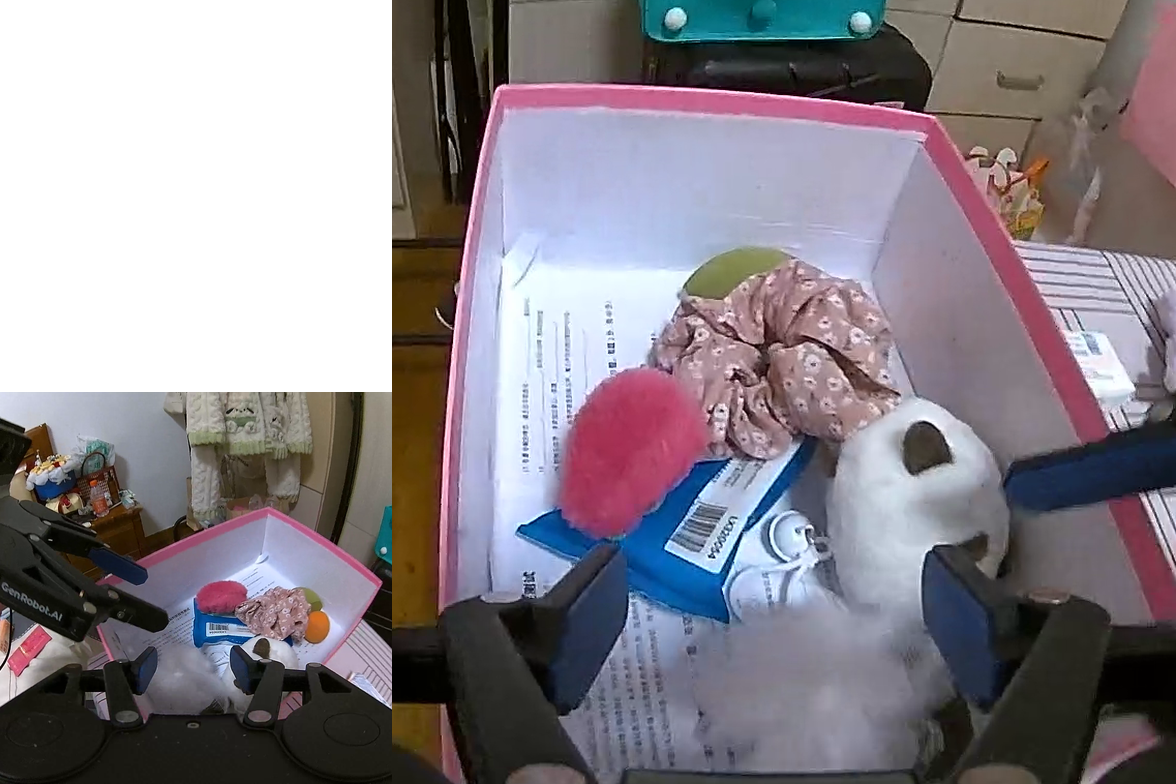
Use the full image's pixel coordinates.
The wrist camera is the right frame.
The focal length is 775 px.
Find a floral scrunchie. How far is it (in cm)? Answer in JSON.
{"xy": [789, 363], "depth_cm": 27.7}
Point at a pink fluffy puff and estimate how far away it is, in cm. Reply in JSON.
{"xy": [630, 450], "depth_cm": 25.1}
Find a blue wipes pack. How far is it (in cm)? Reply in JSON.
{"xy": [716, 523], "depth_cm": 27.4}
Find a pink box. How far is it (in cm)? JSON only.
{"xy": [977, 208], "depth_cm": 30.5}
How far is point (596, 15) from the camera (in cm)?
92.1
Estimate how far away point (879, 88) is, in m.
0.89
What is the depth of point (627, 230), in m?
0.36
